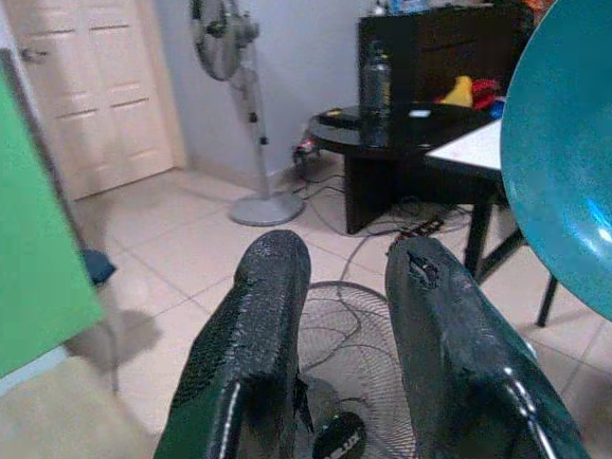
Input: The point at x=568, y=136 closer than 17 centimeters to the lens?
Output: No
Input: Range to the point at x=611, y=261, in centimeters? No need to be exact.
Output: 23 centimeters
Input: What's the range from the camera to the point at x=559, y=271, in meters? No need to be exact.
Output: 0.23 meters
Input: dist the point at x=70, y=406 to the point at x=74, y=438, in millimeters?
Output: 28 millimeters
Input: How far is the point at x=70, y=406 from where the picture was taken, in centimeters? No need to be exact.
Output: 29 centimeters
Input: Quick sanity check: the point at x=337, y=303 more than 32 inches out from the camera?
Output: No
